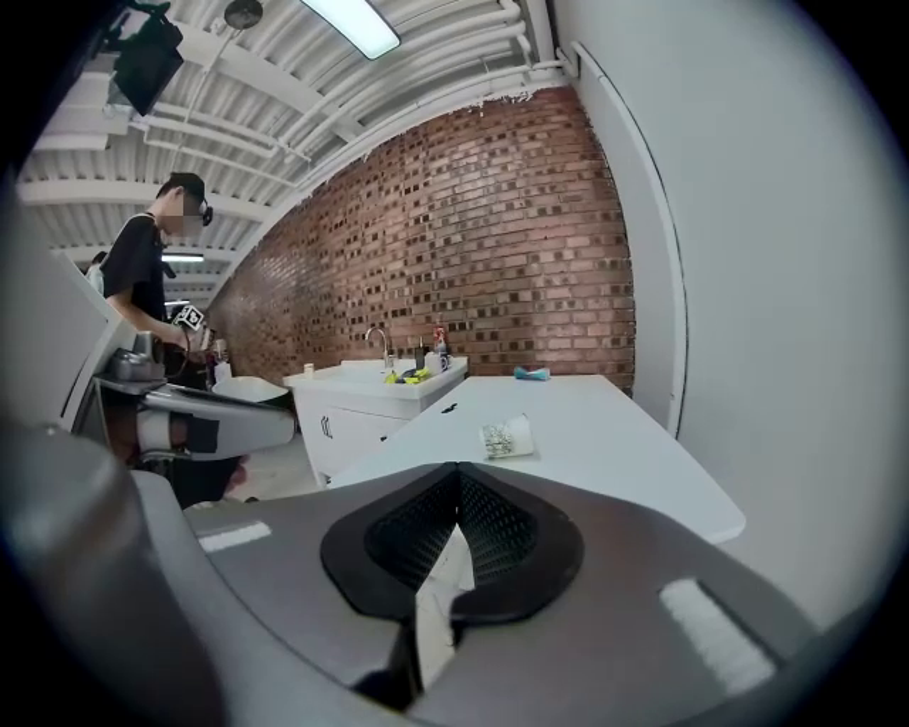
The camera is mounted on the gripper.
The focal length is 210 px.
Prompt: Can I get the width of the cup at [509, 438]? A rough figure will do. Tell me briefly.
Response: 0.08 meters wide.

